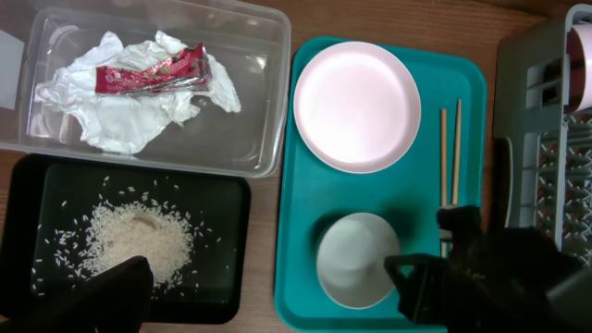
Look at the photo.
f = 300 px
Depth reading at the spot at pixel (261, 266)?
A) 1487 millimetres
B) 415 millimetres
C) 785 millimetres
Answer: B)
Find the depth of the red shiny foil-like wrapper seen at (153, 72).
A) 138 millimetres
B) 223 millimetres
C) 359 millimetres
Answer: C)
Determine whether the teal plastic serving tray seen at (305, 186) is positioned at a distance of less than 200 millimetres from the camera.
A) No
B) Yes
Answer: A)
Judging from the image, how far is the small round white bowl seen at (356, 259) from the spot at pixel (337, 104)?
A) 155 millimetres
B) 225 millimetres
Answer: B)
